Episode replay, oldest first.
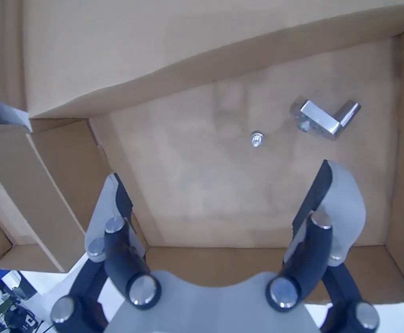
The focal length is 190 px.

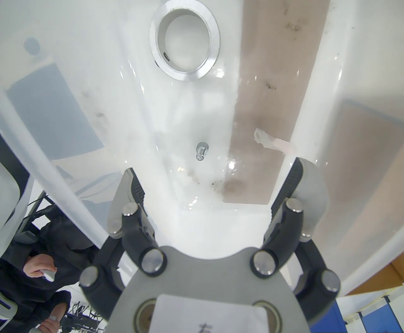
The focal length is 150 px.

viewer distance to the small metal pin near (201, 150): 6.0 inches
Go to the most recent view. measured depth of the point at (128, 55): 4.5 inches
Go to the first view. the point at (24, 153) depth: 10.1 inches
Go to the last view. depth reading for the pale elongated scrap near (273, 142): 6.1 inches
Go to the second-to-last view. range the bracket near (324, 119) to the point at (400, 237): 5.4 inches
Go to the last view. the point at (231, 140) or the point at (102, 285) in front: the point at (102, 285)
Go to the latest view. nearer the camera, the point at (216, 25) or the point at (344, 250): the point at (216, 25)
